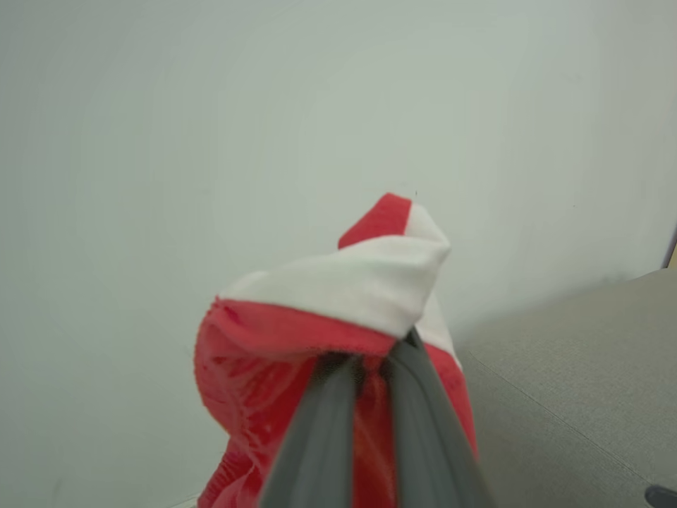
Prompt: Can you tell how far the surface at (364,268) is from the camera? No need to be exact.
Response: The depth is 8 centimeters.

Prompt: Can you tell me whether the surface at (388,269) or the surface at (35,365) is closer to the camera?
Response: The surface at (388,269), I think.

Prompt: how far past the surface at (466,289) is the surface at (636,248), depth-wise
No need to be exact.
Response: Around 37 centimeters, I think.

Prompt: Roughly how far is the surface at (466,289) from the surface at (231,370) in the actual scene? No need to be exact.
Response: Close to 77 centimeters.

